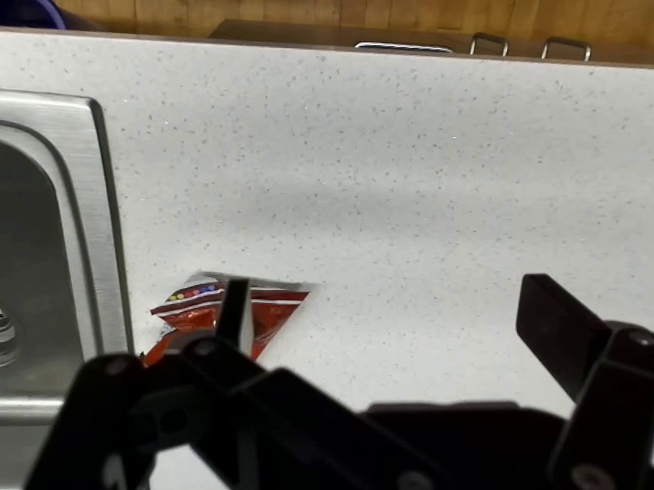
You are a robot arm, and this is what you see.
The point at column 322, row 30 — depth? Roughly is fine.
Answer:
about 115 centimeters
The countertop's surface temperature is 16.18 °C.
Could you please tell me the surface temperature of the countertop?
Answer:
16.18 °C
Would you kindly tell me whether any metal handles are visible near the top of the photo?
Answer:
Yes, there are metal handles near the top.
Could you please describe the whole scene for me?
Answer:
A pale speckled countertop is seen from above, with part of a metal sink on the left and a wooden floor beyond the counter's edge. A shiny red packet lies on the counter, partly hidden by the dark gripper. The gripper's black fingers reach in from the bottom of the view.
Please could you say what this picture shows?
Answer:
It shows a black gripper over a light speckled counter beside a sink, with a red packet near one of its fingers.
